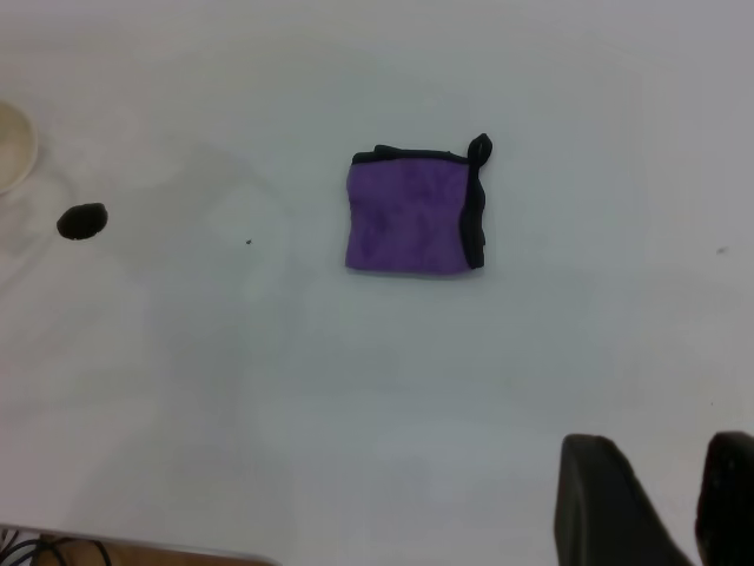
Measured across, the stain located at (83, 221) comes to 0.044 metres.
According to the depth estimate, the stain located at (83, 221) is 0.623 metres from the camera.
